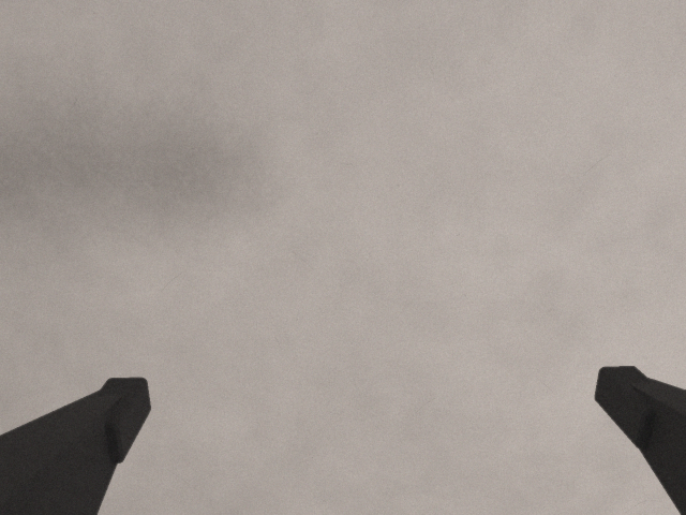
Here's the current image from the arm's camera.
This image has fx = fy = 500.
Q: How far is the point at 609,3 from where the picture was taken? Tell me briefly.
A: 0.218 m from the camera.
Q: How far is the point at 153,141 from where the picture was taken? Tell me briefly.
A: 0.231 m from the camera.
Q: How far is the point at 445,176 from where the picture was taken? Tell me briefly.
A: 0.240 m from the camera.
